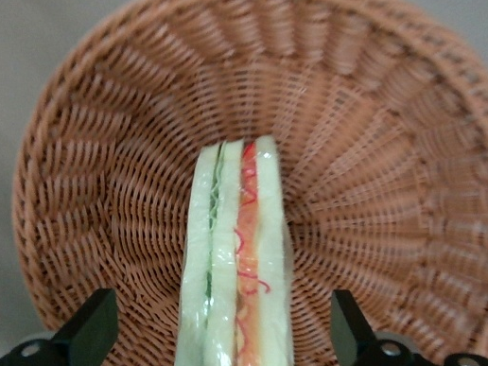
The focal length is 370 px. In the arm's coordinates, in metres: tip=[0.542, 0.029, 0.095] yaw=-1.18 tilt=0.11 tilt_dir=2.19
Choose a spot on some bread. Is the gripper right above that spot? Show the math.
Bread: at (221, 315)
Spot straight below the gripper: (229, 286)
Offset right in the image ≈ -0.002 m
Offset up in the image ≈ -0.011 m
Image right, in the arm's axes = (cos(yaw), sin(yaw)) = (cos(-1.18), sin(-1.18)) = (0.381, -0.925)
Image up, in the arm's axes = (-sin(yaw), cos(yaw)) = (0.925, 0.381)
Move = offset right × image right + offset up × image up = -0.002 × (0.381, -0.925) + (-0.011) × (0.925, 0.381) = (-0.011, -0.002) m
Goal = tip + move = (0.542, 0.029) + (-0.011, -0.002) = (0.531, 0.027) m
Distance to move = √((-0.011)² + (-0.002)²) = 0.011 m
Lined up (within 0.02 m)? 0.011 < 0.02, so yes
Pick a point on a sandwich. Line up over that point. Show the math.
Sandwich: at (237, 258)
Spot straight below the gripper: (229, 286)
Offset right in the image ≈ 0.003 m
Offset up in the image ≈ 0.011 m
Image right, in the arm's axes = (cos(yaw), sin(yaw)) = (cos(-1.18), sin(-1.18)) = (0.381, -0.925)
Image up, in the arm's axes = (-sin(yaw), cos(yaw)) = (0.925, 0.381)
Move = offset right × image right + offset up × image up = 0.003 × (0.381, -0.925) + 0.011 × (0.925, 0.381) = (0.011, 0.001) m
Goal = tip + move = (0.542, 0.029) + (0.011, 0.001) = (0.553, 0.030) m
Distance to move = √(0.011² + 0.001²) = 0.011 m
Lined up before the move (within 0.02 m)? 0.011 < 0.02, so yes
